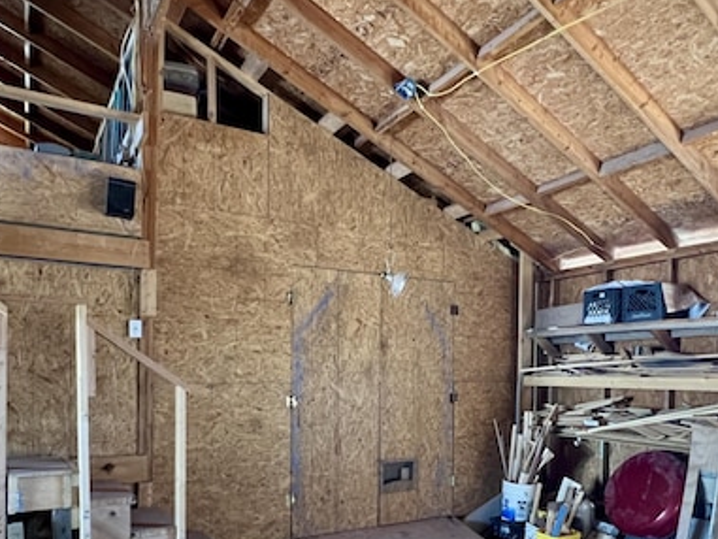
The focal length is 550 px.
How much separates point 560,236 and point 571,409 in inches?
64.5

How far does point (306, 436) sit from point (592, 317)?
271 centimetres

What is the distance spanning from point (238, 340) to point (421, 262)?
6.46ft

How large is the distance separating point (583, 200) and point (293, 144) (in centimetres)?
255

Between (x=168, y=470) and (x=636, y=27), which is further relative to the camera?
(x=168, y=470)

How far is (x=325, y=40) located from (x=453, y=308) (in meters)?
2.79

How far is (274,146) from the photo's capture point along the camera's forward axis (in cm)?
466

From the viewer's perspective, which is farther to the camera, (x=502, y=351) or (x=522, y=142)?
(x=502, y=351)

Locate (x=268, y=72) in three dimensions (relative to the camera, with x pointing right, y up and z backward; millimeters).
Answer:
(-800, 1708, -4683)

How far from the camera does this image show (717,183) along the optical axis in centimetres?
419

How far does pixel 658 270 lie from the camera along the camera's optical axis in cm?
512

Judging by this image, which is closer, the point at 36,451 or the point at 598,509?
the point at 36,451

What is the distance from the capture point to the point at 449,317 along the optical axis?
5.53 meters

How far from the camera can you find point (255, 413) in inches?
174

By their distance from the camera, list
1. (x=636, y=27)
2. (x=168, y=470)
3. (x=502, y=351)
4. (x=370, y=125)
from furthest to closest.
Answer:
(x=502, y=351) > (x=370, y=125) > (x=168, y=470) > (x=636, y=27)

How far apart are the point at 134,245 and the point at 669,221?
432 cm

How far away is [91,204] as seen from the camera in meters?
3.62

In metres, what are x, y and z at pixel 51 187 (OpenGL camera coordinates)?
(-2.07, 0.55, -3.49)

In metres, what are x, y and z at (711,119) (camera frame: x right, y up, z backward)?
(2.26, 0.98, -3.83)

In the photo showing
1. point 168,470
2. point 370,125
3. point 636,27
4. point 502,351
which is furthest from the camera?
point 502,351

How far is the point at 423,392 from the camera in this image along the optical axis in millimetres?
5319

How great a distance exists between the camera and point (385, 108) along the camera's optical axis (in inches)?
182

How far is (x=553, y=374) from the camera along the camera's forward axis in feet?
18.1
